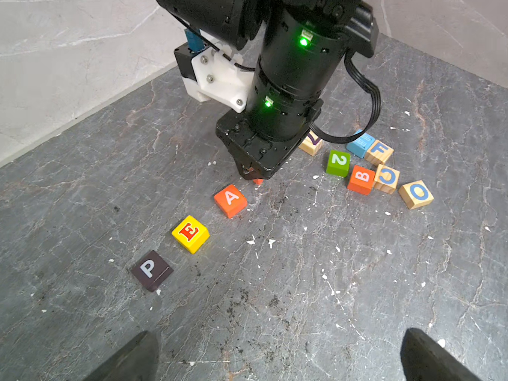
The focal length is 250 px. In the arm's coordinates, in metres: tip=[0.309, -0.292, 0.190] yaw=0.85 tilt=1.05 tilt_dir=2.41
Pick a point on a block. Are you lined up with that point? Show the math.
Block: at (231, 200)
Where the gripper would land if lowered vertically: (277, 368)
Gap right in the image ≈ -0.057 m
Gap up in the image ≈ 0.168 m
Image right, in the arm's axes = (cos(yaw), sin(yaw)) = (cos(0.85), sin(0.85)) = (0.660, 0.751)
Image up, in the arm's axes = (-sin(yaw), cos(yaw)) = (-0.751, 0.660)
Move = gap right · image right + gap up · image up = -0.057 · (0.660, 0.751) + 0.168 · (-0.751, 0.660) = (-0.164, 0.068) m
Goal = tip + move = (0.309, -0.292) + (-0.164, 0.068) = (0.145, -0.224) m
Distance to move = √((-0.164)² + 0.068²) = 0.178 m
Lined up (within 0.02 m)? 0.178 ≥ 0.02, so no
